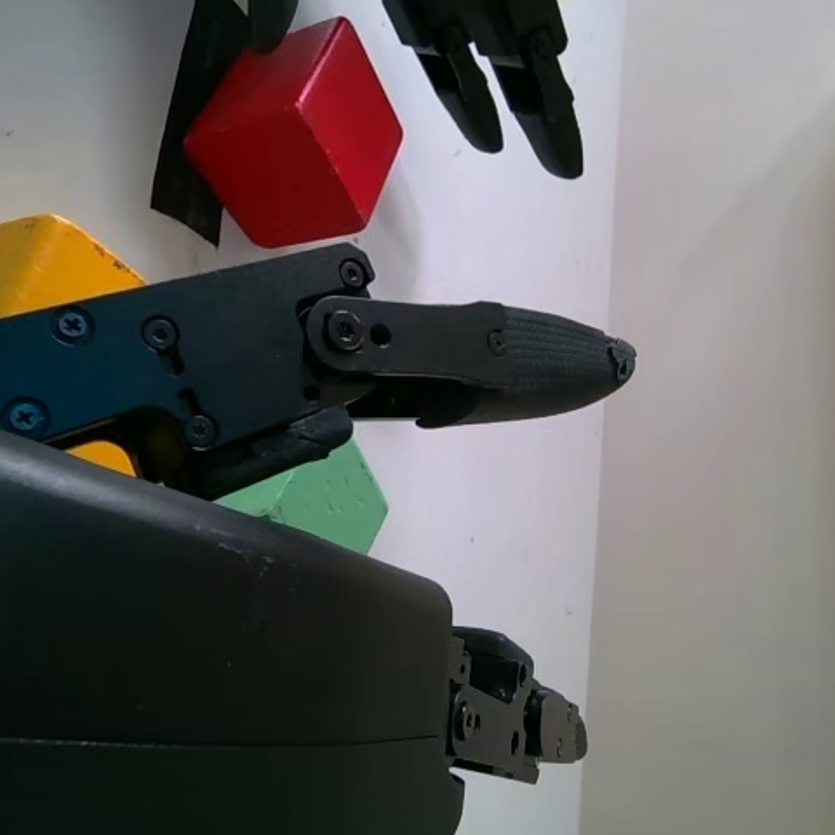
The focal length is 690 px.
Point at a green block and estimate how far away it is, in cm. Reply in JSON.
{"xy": [333, 500], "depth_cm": 19.8}
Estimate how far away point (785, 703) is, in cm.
73.3
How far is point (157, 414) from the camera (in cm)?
8.0
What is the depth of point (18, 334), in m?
0.071
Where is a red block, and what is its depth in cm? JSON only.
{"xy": [294, 143], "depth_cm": 19.6}
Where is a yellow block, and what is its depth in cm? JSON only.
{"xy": [26, 265], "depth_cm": 11.9}
